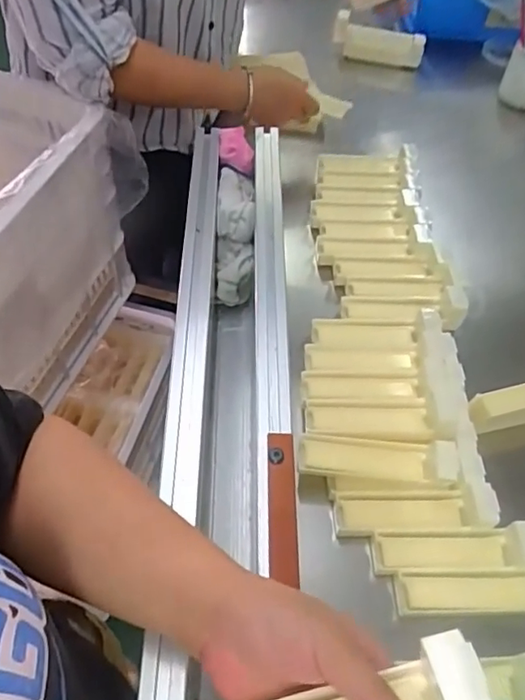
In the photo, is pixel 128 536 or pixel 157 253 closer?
pixel 128 536

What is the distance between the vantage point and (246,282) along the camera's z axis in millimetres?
642

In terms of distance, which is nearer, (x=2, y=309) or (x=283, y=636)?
(x=283, y=636)

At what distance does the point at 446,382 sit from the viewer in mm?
549

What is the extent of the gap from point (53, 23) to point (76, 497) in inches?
21.24

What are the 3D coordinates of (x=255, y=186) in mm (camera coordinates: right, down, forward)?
(-8, -186, 633)

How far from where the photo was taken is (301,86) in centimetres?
79.2

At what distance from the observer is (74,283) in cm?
68.1

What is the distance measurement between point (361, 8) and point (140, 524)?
909mm

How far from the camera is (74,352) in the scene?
0.795 m

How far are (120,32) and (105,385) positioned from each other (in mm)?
633

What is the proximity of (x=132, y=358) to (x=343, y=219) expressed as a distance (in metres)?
0.546

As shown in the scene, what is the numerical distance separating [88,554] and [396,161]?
0.716m

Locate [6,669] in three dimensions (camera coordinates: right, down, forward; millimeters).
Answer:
(-105, 132, 229)

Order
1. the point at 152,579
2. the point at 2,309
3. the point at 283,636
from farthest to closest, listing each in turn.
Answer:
1. the point at 2,309
2. the point at 152,579
3. the point at 283,636

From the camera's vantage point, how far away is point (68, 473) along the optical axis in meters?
0.336

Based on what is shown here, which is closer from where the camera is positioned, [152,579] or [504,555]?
[152,579]

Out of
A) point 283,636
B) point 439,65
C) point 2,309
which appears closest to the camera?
point 283,636

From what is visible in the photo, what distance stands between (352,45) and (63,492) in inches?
39.63

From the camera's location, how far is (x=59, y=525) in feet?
1.040

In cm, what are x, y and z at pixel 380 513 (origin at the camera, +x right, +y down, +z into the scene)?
(11.0, 15.2, 51.8)

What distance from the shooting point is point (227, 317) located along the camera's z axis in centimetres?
66.0

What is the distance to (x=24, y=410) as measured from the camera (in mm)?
347
